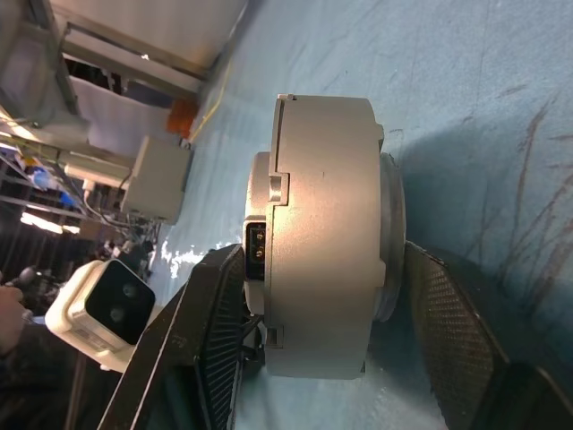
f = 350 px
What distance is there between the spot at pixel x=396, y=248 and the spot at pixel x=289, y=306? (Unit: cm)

3.4 centimeters

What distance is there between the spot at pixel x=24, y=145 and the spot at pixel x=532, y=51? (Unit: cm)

109.8 centimeters

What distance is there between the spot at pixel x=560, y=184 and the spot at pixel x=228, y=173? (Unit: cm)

40.6 centimeters

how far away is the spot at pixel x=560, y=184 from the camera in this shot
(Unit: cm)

9.0 centimeters

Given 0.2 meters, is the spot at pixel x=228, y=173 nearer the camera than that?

nope

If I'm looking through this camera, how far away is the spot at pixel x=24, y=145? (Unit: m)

0.904 meters

